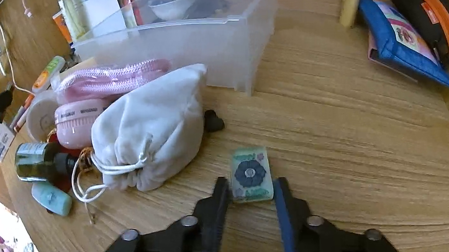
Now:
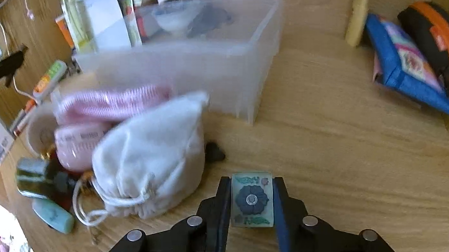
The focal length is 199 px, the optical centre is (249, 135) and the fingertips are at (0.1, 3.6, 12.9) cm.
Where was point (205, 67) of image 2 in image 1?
[202, 43]
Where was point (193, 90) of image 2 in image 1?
[191, 64]
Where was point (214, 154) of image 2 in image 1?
[212, 123]
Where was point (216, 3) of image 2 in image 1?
out of view
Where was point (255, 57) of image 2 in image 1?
[251, 30]
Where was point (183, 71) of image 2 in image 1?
[181, 50]
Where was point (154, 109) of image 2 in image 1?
[153, 80]
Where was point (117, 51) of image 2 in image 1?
[114, 32]
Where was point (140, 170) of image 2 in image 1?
[139, 134]
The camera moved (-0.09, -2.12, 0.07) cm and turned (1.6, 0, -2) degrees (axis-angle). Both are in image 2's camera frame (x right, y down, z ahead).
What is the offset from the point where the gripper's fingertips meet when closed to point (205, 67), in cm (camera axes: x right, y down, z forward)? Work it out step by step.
Same point in image 1: (202, 43)
Lens distortion: too large to triangulate
Depth ~ 14.4 cm
Right of the camera ~ -3.4 cm
Down from the camera ~ -5.2 cm
From the fingertips = (right, down, depth) - fingertips = (-3.4, -5.2, 14.4) - (0.1, 3.6, 12.9) = (-3.5, -8.8, 1.5) cm
Is that point where the fingertips would close? no
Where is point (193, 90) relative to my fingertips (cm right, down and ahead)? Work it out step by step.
Same point in image 1: (191, 64)
Lens distortion: too large to triangulate
Depth ~ 17.4 cm
Right of the camera ~ -5.2 cm
Down from the camera ~ -4.1 cm
From the fingertips = (right, down, depth) - fingertips = (-5.2, -4.1, 17.4) - (0.1, 3.6, 12.9) = (-5.3, -7.7, 4.5) cm
Is that point where the fingertips would close? no
